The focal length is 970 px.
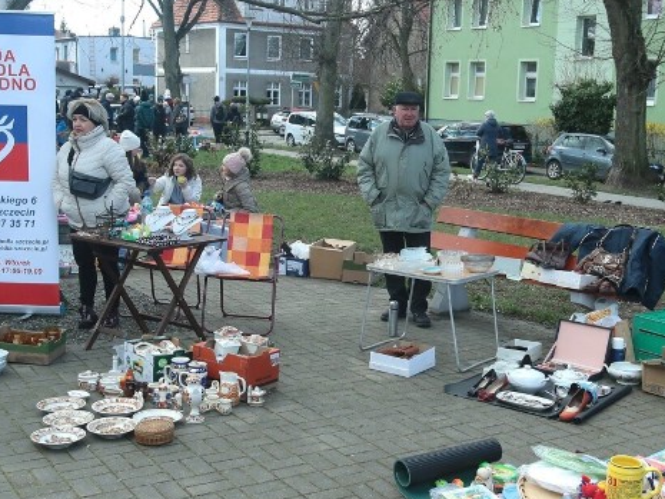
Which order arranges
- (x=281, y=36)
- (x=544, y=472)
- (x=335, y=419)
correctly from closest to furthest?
(x=544, y=472) → (x=335, y=419) → (x=281, y=36)

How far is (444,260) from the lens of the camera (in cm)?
708

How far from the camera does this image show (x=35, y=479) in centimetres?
483

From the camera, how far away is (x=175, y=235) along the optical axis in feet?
23.9

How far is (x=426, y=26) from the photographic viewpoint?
1620 inches

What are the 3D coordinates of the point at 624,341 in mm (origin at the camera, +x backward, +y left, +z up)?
(-6977, -2158, -674)

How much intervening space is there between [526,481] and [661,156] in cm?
2764

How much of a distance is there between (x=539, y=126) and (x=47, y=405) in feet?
100

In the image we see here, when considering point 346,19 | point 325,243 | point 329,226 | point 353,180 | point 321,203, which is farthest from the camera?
point 353,180

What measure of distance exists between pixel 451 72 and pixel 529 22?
4.63 metres

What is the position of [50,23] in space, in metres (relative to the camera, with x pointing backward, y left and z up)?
(-7.79, 2.16, 1.74)

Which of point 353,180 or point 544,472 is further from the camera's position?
point 353,180

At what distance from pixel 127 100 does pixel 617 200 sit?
14222 mm

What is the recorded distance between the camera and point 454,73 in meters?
40.5

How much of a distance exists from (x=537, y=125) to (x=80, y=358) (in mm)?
29471

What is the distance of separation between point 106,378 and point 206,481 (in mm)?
1713

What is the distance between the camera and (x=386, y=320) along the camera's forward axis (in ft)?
27.7

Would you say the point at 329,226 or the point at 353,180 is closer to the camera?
the point at 329,226

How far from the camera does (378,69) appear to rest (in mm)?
59926

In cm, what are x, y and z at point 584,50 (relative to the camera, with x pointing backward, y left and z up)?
(-3410, -894, 706)

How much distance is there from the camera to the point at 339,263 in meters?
10.3

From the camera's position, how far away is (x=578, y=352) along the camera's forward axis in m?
6.87

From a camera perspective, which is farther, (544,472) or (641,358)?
(641,358)
